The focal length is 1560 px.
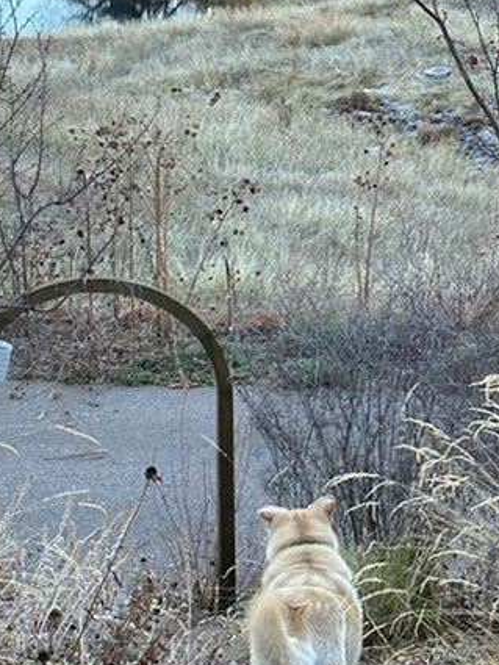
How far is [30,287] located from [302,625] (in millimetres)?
6906

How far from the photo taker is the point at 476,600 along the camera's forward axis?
17.5 feet

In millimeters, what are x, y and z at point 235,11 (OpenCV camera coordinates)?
(-280, -6134, 29505)

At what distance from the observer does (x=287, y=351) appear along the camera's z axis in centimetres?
935

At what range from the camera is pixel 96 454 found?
8046 mm

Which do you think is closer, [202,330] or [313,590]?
[313,590]

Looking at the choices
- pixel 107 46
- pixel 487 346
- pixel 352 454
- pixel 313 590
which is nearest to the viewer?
pixel 313 590

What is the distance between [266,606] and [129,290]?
78.4 inches

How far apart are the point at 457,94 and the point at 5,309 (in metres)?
16.1

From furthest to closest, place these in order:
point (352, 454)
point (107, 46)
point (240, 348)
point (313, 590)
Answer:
point (107, 46), point (240, 348), point (352, 454), point (313, 590)

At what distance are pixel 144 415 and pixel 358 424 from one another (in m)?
2.02

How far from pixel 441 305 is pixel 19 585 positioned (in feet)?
15.7

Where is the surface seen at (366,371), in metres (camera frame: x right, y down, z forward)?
(0.57, 0.19, 7.62)

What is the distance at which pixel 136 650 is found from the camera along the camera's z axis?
4.54m

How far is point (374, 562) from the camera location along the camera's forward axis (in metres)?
5.35

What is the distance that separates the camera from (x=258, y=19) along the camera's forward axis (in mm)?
27847

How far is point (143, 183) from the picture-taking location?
1456 cm

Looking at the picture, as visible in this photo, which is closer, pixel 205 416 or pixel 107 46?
pixel 205 416

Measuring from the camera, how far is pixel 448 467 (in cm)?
622

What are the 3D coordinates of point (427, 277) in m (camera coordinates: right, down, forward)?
(1.12, -0.34, 9.74)

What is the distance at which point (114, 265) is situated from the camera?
11376 mm

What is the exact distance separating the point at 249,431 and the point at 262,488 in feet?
2.54

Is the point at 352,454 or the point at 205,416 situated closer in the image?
the point at 352,454
